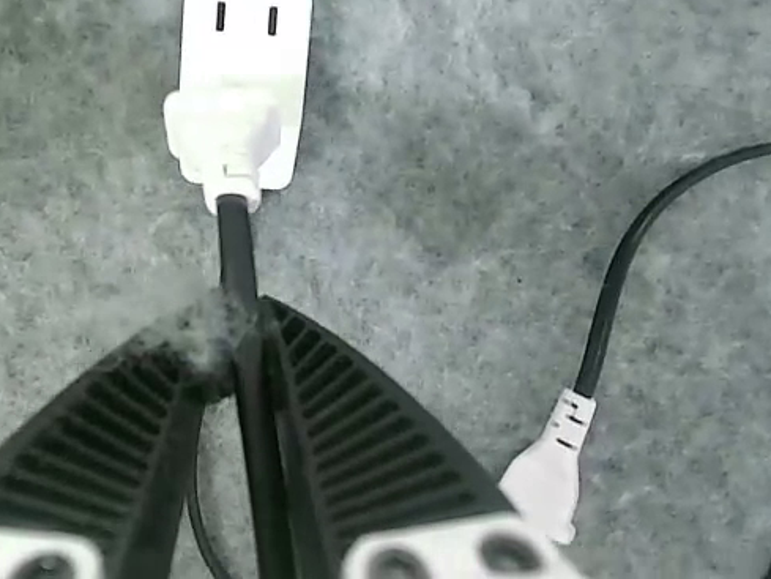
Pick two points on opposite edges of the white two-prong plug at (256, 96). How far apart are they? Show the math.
Physical size ≈ 3.0 cm
Edges: (179, 88), (302, 102)
Size in pixels = √((302 − 179)² + (102 − 88)²) = 124 px
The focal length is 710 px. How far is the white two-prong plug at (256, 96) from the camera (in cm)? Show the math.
Distance from the camera = focal length × physical size / size in pixels = 710 × 3.0 / 124 = 17.2 cm
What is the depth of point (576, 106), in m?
0.19
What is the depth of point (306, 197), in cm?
19.2
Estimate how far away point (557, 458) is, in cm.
19.9
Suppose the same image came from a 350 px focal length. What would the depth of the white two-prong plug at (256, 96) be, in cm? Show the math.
Distance from the camera = focal length × physical size / size in pixels = 350 × 3.0 / 124 = 8.5 cm
